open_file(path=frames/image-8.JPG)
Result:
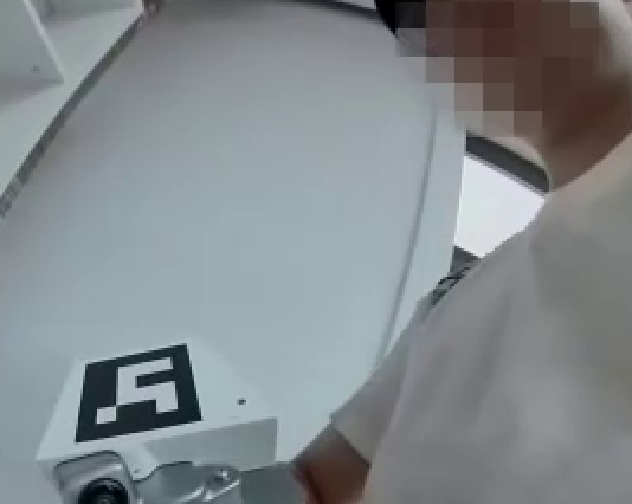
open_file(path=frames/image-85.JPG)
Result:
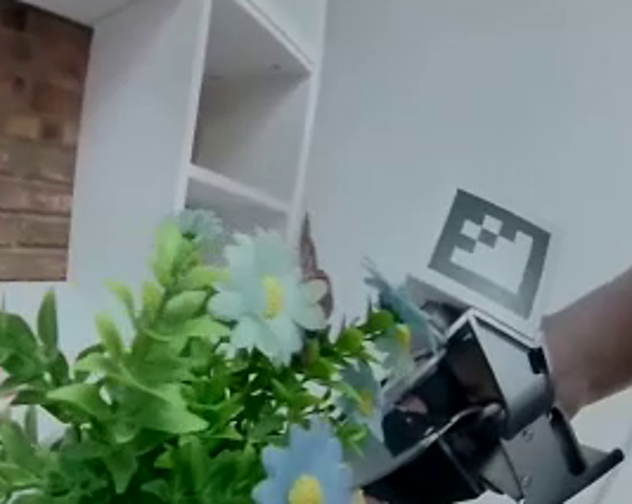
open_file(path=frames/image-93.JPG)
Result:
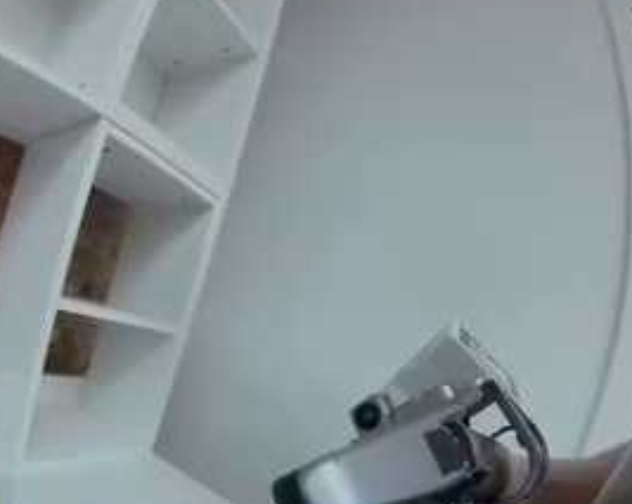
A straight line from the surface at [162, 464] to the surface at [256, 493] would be 34.6 cm long.
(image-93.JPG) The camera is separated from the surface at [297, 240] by 97.4 cm.
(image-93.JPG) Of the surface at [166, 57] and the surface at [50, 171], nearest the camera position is the surface at [50, 171].
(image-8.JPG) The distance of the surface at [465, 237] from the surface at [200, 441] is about 121.6 cm.
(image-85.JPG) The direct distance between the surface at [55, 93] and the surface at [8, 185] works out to 18.5 cm.
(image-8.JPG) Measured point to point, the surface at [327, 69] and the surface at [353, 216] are 59.0 cm apart.
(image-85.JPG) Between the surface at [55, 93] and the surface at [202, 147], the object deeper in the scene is the surface at [202, 147].
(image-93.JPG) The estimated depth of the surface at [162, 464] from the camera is 52.7 cm.
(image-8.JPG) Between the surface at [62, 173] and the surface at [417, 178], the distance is 98.1 cm.
